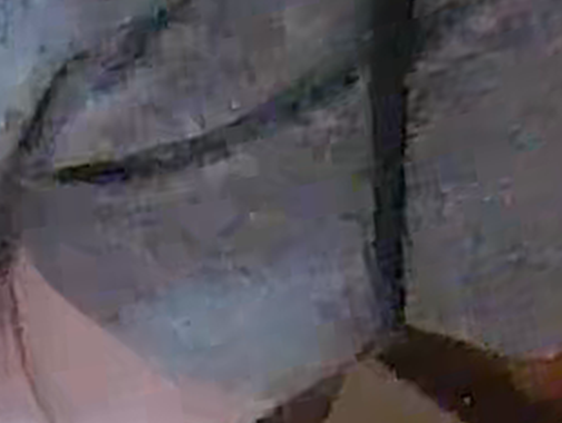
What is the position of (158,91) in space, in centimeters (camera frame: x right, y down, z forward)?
(-1.7, -1.7, 19.2)

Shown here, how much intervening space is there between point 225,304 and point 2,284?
0.127m

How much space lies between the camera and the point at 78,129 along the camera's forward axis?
0.661 ft

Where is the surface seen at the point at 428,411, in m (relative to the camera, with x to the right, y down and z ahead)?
(0.131, 0.176, 1.230)

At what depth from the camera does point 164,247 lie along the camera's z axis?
253 mm

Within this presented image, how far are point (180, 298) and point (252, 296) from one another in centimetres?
1.6

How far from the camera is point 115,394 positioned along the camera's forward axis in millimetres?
349

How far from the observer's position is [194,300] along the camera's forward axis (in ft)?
0.846

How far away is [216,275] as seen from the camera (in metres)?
0.252

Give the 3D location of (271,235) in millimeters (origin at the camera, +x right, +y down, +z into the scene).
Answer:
(-2, 4, 240)

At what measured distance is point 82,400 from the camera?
35.0 cm

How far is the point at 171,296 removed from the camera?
10.25 inches

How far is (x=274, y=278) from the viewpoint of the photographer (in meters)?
0.246

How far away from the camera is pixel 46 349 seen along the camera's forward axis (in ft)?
1.169
